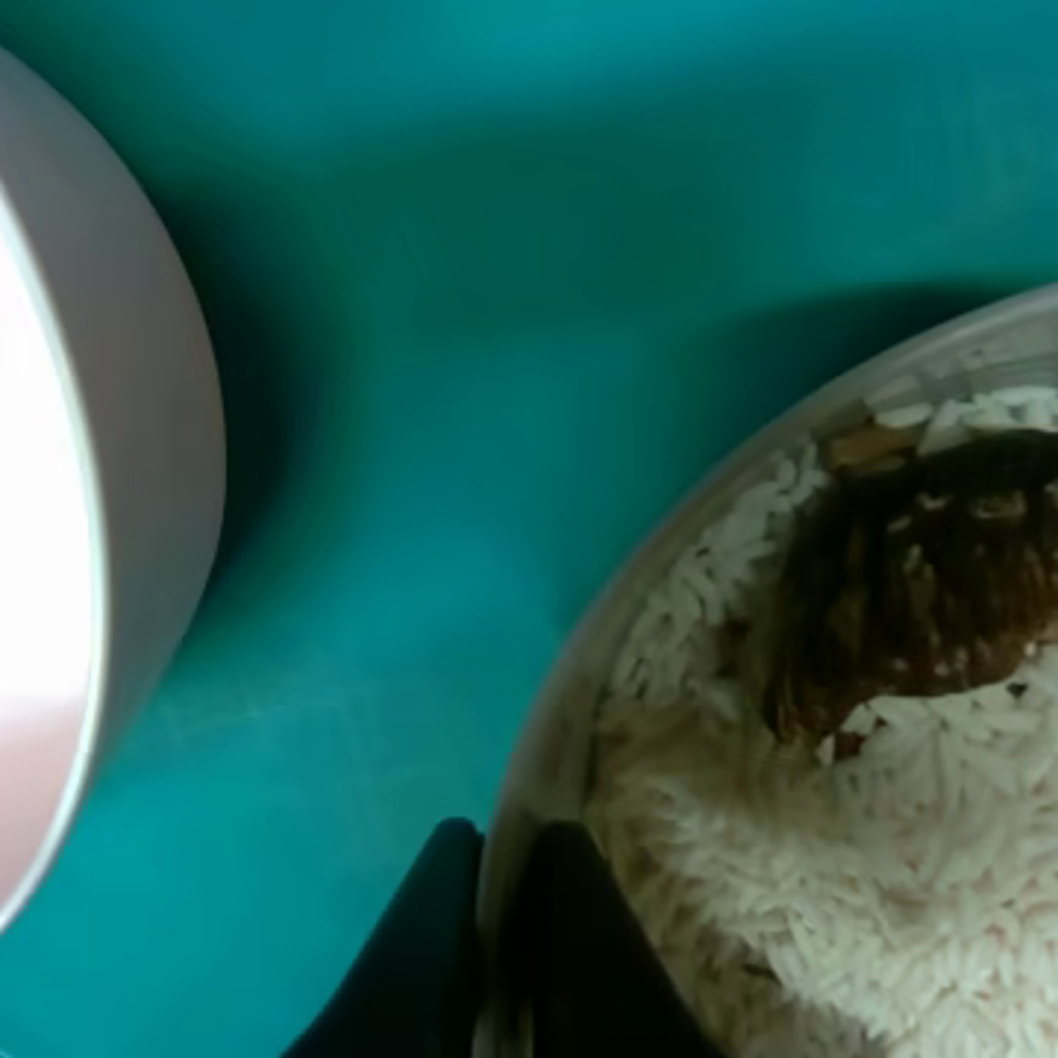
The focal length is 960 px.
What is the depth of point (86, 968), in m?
0.15
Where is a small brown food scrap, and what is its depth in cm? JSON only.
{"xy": [971, 553], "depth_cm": 9.2}
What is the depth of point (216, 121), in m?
0.11
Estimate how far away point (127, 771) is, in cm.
14.0
